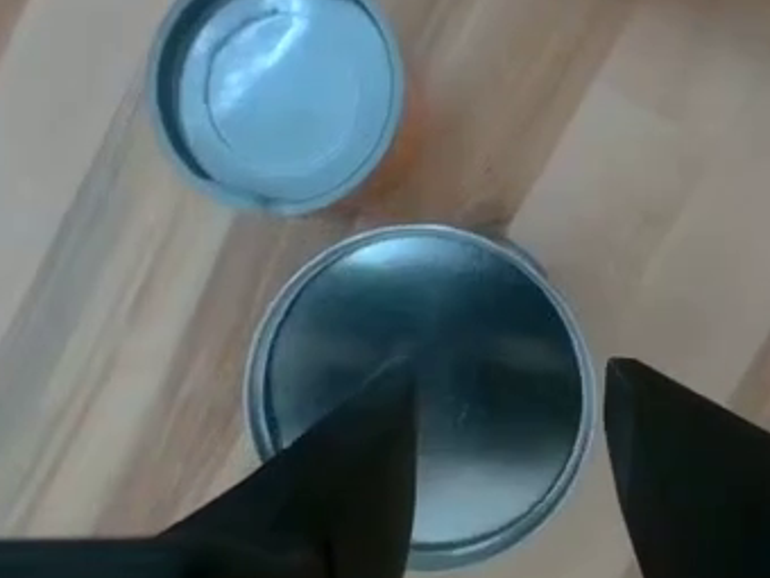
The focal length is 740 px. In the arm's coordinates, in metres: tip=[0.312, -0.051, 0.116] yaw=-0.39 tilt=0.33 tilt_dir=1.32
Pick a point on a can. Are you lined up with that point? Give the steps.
Can: at (422, 293)
Going straight down, the gripper lands at: (498, 339)
Error right in the picture ≈ -0.018 m
Error up in the picture ≈ 0.012 m
Picture right, in the arm's axes = (cos(yaw), sin(yaw)) = (cos(-0.39), sin(-0.39)) = (0.925, -0.380)
Picture up, in the arm's axes = (-sin(yaw), cos(yaw)) = (0.380, 0.925)
Move = error right × picture right + error up × picture up = -0.018 × (0.925, -0.380) + 0.012 × (0.380, 0.925) = (-0.012, 0.018) m
Target = tip + move = (0.312, -0.051) + (-0.012, 0.018) = (0.300, -0.033) m
Distance to move = √((-0.012)² + 0.018²) = 0.022 m
Lined up (within 0.02 m)? 0.022 ≥ 0.02, so no
